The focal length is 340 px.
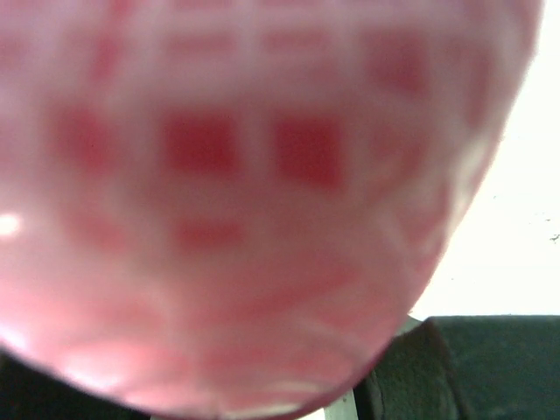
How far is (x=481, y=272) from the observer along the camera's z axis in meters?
0.18

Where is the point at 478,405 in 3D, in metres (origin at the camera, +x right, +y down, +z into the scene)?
(0.017, 0.017, 0.029)

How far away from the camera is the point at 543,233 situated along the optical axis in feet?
0.54

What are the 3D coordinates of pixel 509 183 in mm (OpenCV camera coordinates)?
(107, -13, 160)

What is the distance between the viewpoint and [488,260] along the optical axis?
180 millimetres

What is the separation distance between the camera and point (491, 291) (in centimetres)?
18.7

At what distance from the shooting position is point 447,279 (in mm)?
194

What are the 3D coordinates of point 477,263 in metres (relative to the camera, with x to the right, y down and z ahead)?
(0.105, 0.028, 0.183)

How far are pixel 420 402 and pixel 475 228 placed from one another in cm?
17.1

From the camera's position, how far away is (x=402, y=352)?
3.2 cm

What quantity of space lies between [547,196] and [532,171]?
14 mm

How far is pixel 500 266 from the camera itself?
0.18 metres

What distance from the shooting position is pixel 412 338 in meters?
0.03

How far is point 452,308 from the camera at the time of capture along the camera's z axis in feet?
0.66
